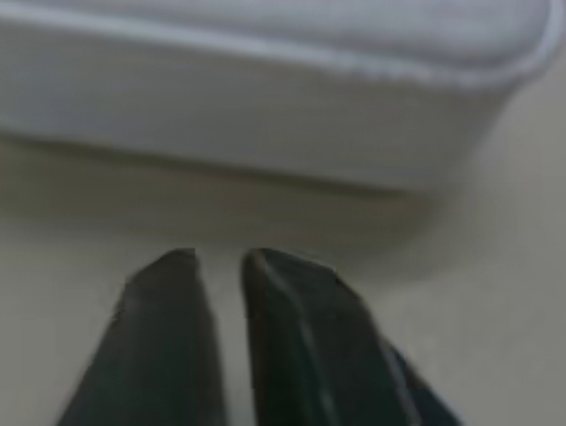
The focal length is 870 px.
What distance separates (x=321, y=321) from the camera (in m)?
0.075

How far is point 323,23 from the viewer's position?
0.345 ft

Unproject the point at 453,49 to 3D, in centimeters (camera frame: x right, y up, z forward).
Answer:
(2.0, 2.0, 10.9)

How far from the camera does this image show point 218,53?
0.106m

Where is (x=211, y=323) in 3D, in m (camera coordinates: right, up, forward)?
(-0.006, -0.010, 0.076)

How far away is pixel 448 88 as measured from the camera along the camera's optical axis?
11.2cm

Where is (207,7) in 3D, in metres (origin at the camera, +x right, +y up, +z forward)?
(-0.009, 0.024, 0.103)

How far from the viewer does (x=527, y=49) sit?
11.3 cm

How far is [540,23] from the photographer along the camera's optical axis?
114 mm

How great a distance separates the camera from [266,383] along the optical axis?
7.8 centimetres

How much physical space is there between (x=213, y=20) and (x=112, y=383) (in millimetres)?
52

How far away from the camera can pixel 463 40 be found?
0.109 metres

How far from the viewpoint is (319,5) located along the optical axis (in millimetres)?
105

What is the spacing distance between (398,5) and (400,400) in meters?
0.055
